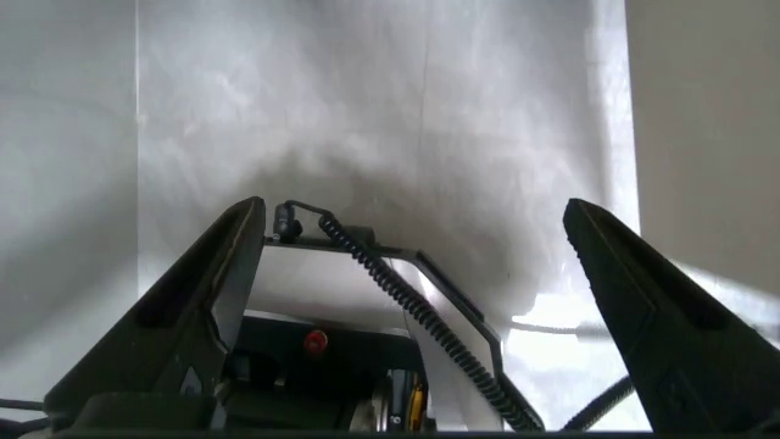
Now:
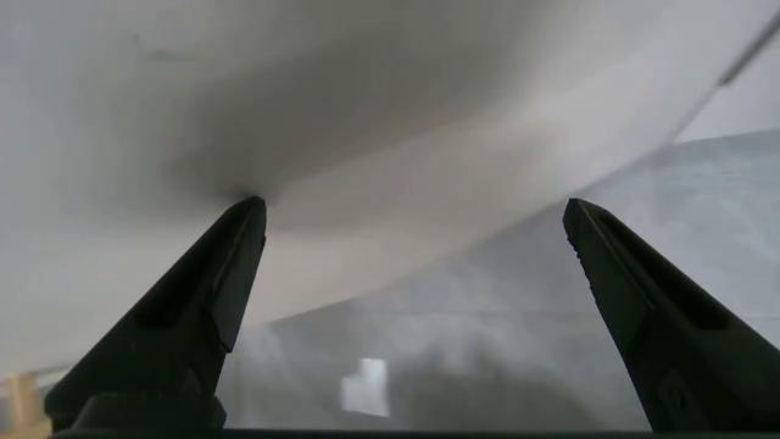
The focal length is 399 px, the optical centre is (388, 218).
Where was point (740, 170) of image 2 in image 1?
out of view
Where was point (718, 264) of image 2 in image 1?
[628, 41]
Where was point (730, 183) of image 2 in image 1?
out of view
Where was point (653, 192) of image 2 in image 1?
out of view
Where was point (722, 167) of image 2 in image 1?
out of view
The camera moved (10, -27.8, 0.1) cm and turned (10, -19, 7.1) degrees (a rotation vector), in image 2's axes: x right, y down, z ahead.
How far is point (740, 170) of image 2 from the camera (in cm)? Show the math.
Same point in image 1: out of view, so can't triangulate
Depth ≈ 47.3 cm
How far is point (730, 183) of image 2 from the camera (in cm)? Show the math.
Same point in image 1: out of view, so can't triangulate
Depth ≈ 47.7 cm
